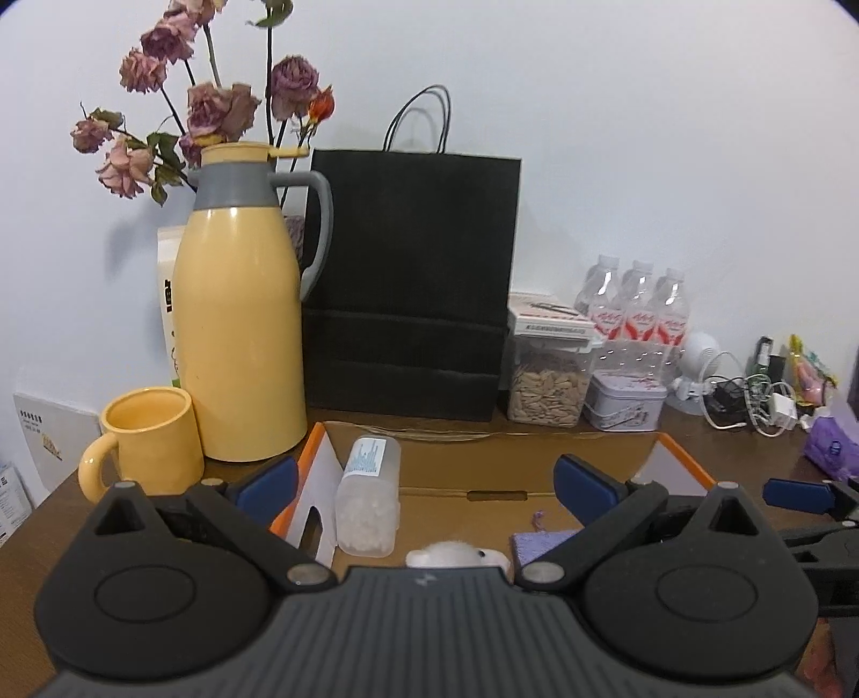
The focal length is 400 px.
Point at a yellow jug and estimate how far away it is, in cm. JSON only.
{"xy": [240, 291], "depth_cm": 32.8}
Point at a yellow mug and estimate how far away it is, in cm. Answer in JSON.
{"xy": [159, 442], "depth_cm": 28.3}
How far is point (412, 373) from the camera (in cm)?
49.6
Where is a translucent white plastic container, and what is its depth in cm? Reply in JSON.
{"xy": [368, 491], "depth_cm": 26.6}
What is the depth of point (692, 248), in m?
0.545
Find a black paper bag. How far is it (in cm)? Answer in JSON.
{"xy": [407, 306], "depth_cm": 47.8}
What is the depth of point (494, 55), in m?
0.460
